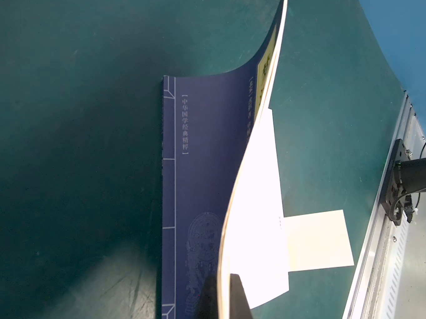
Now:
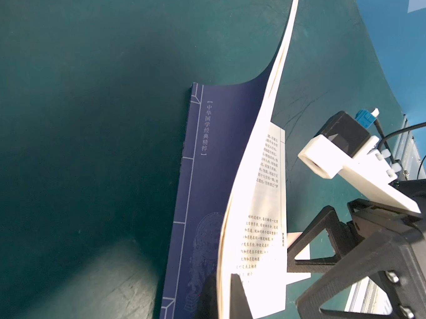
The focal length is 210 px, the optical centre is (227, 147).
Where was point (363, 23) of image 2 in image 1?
out of view
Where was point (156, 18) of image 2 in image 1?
[116, 9]
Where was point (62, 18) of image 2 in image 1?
[1, 18]
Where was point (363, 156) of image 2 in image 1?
moved
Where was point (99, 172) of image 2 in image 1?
[60, 184]
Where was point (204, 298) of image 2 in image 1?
on the gripper
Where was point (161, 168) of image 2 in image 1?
[133, 173]
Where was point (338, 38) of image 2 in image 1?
[328, 14]
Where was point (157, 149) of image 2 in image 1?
[126, 152]
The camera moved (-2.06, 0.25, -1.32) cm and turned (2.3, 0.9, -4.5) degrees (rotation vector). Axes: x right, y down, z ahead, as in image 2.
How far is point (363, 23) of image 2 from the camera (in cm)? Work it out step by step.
Same point in image 1: out of view, so can't triangulate
Depth by eye ≈ 48.5 cm
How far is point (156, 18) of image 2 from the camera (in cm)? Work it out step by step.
Same point in image 1: (116, 9)
Lens distortion: small, but non-square pixels can throw off triangulation
Depth by eye ≈ 17.7 cm
